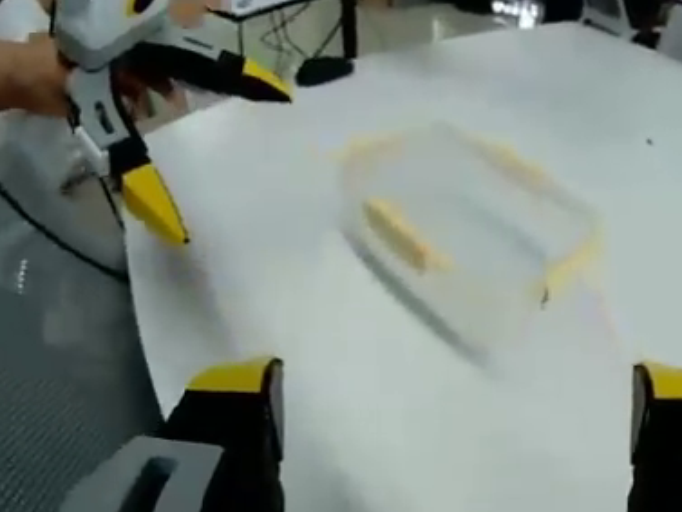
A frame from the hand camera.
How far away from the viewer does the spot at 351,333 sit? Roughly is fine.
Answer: Around 26 centimetres.
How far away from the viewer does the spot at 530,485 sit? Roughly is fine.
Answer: Around 16 centimetres.
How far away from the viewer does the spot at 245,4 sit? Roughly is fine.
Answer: Around 54 centimetres.
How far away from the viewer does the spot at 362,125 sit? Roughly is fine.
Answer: Around 45 centimetres.
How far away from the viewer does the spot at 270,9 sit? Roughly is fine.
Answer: Around 52 centimetres.
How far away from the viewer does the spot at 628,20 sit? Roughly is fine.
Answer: Around 138 centimetres.
